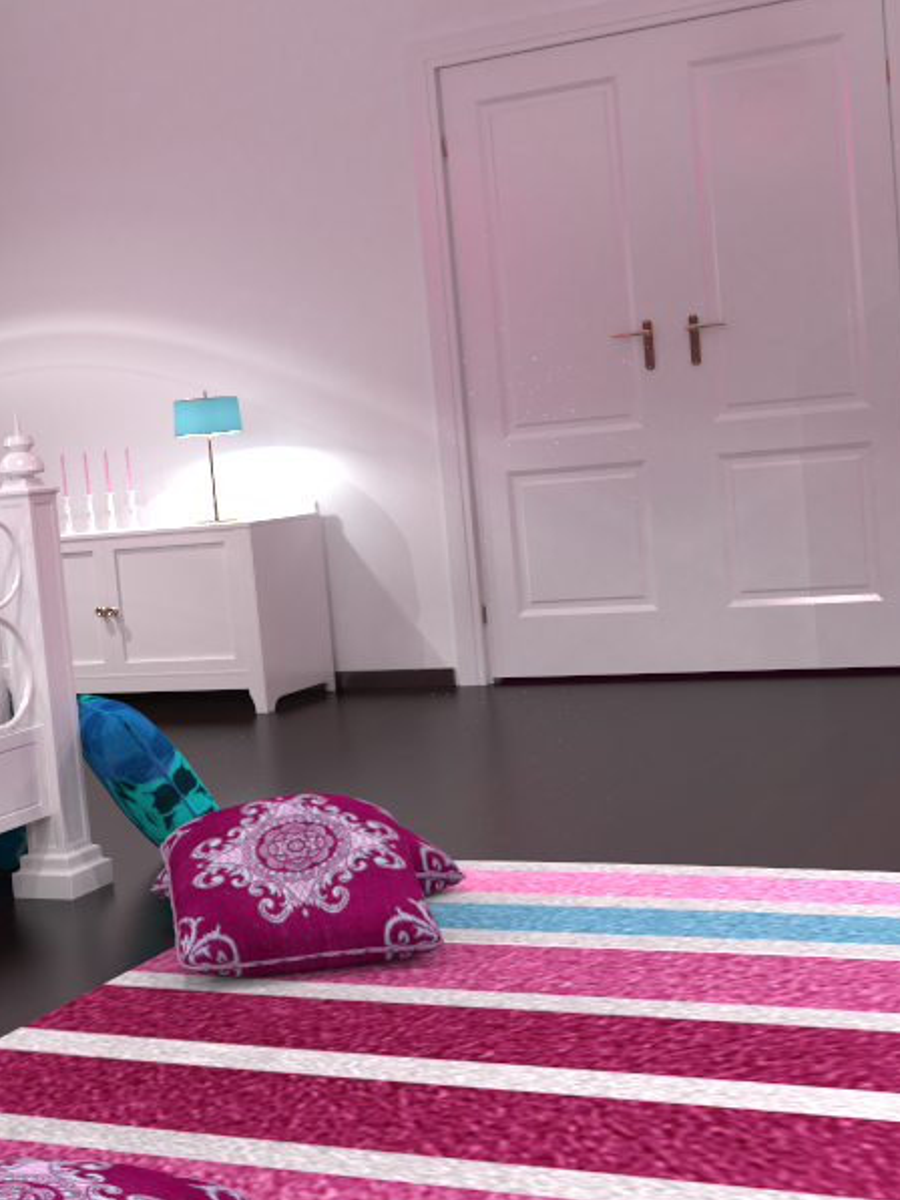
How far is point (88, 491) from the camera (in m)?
6.173
